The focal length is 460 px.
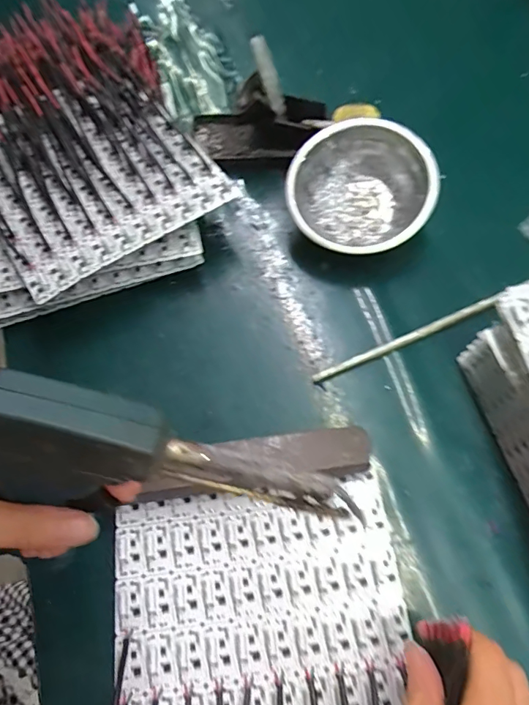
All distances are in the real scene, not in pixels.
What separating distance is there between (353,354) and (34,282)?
0.885 feet

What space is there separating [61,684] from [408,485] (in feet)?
0.91

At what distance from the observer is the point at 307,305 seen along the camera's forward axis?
411mm

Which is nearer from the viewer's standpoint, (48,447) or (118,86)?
(48,447)

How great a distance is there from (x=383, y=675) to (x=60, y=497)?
0.23m

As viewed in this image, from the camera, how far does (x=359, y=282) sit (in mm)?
421

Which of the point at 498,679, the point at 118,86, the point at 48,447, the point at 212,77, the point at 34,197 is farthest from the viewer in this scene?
the point at 212,77

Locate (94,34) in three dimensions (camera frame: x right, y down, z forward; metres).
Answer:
(-0.177, -0.331, 0.480)

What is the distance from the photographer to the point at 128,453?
0.19 meters

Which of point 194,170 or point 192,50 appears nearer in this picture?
point 194,170

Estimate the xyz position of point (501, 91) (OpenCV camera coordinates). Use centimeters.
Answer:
(28.2, -30.9, 55.7)

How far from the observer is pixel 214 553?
324 mm

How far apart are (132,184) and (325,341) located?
222 millimetres

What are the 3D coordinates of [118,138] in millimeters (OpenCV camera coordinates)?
(-138, -201, 434)

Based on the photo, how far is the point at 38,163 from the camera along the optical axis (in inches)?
16.58

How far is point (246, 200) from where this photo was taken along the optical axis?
46.4cm

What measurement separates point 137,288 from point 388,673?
14.01 inches

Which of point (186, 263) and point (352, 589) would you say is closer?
point (352, 589)

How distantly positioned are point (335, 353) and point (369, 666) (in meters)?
0.22

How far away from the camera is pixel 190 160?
0.42 meters

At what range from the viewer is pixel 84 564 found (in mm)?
321

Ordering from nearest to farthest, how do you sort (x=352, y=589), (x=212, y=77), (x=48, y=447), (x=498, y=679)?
(x=48, y=447), (x=498, y=679), (x=352, y=589), (x=212, y=77)

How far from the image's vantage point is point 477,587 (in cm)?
31.2
